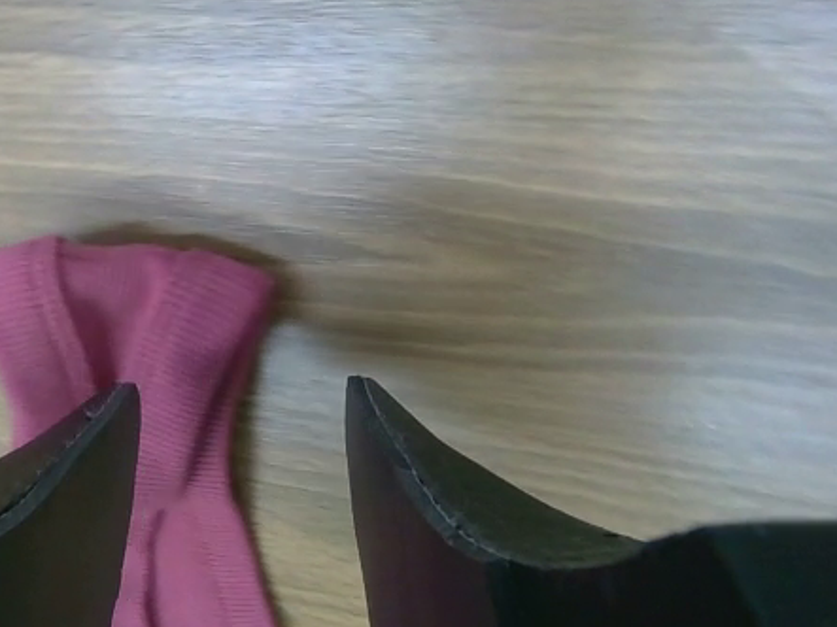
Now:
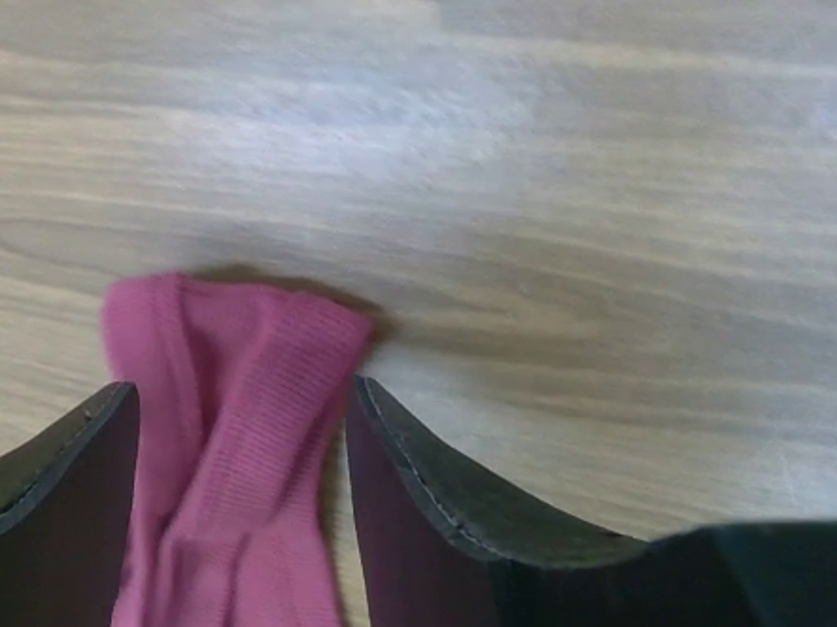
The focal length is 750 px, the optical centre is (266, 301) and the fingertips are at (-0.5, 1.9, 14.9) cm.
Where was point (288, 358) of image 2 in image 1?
[183, 324]
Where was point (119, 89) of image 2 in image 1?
out of view
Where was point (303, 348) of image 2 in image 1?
[198, 312]
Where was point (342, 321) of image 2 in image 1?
[240, 280]
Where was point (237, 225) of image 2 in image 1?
[122, 181]
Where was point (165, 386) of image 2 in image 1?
[51, 360]
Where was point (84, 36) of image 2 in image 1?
out of view
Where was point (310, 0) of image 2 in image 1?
out of view
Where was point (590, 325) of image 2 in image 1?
[500, 268]
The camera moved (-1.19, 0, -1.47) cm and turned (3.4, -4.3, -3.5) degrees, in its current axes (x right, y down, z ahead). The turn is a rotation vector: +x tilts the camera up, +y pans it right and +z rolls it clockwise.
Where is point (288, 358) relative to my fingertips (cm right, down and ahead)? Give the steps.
In image 1: (183, 324)
Lens distortion: small
With the camera's turn undone = (183, 324) rotated by (-3.4, 4.3, 3.5) degrees = (237, 365)
Parallax in x = 237 - 288 = -51 px
Pixels from centre = 237 - 266 = -29 px
Depth = (focal length * move right - pixels from centre * move ahead) / parallax = (750 * (-1.19) - (-29) * (-1.47)) / (-51) = (-892.5 - 42.63) / (-51) = -935.13 / (-51) = 18.3 cm
Right of the camera = (x - centre x) * depth / focal length = (288 - 266) * 18.3 / 750 = 0.5 cm
Down from the camera = (y - centre y) * depth / focal length = (358 - 301) * 18.3 / 750 = 1.4 cm
Offset = (right, down, depth) - fingertips = (0.5, 1.4, 18.3) - (-0.5, 1.9, 14.9) = (1.0, -0.5, 3.4) cm
Between the fingers? no
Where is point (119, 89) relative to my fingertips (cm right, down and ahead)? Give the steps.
In image 1: out of view, so can't triangulate
Estimated depth ~ 20.9 cm
Right of the camera = (x - centre x) * depth / focal length = (119 - 266) * 20.9 / 750 = -4.1 cm
Down from the camera = (y - centre y) * depth / focal length = (89 - 301) * 20.9 / 750 = -5.9 cm
Offset = (right, down, depth) - fingertips = (-4.1, -5.9, 20.9) - (-0.5, 1.9, 14.9) = (-3.6, -7.8, 6.0) cm
Between the fingers? no
